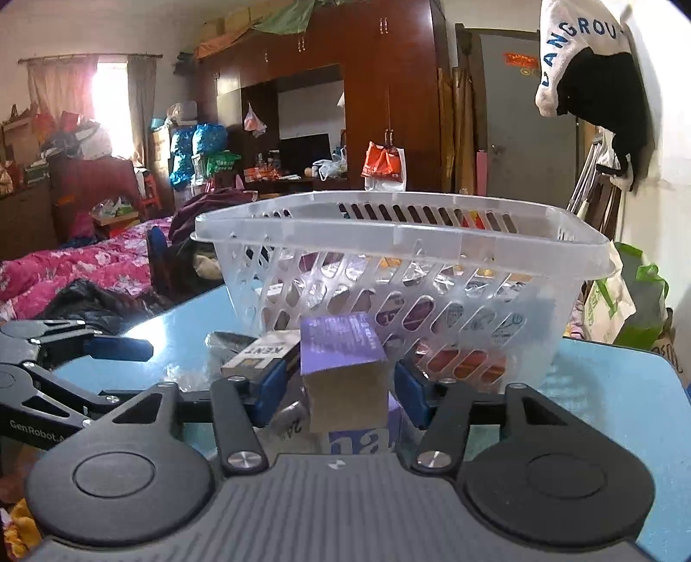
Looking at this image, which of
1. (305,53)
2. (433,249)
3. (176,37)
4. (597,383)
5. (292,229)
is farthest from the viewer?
(176,37)

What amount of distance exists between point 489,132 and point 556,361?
252.2 centimetres

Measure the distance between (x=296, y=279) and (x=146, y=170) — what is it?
12.315 ft

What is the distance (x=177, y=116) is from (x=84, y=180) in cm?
132.6

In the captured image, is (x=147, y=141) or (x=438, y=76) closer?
(x=438, y=76)

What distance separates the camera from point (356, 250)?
16.2cm

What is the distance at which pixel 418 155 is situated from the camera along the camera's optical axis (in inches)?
87.33

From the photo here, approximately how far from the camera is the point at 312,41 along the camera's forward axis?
2193 millimetres

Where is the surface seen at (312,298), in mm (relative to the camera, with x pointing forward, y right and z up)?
(203, -18, -6)

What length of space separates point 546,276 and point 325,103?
10.693 ft

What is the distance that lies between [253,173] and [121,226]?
1397mm

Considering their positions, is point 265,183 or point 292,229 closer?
point 292,229

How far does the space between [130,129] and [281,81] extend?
1822mm

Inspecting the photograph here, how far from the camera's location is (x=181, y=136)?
286.2cm

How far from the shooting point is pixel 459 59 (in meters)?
2.132

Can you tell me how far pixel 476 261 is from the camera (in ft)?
0.439

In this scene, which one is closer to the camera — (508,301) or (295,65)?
(508,301)

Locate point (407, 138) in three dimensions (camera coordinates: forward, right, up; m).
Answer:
(2.205, 0.492, 1.127)

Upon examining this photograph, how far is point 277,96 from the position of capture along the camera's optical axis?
10.024ft

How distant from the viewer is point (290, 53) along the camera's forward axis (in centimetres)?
233.1

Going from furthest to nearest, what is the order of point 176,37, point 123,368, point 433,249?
point 176,37, point 123,368, point 433,249

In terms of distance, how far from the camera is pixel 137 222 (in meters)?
2.532

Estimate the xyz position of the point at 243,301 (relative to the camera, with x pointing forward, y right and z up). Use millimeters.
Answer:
(247, -78, -10)
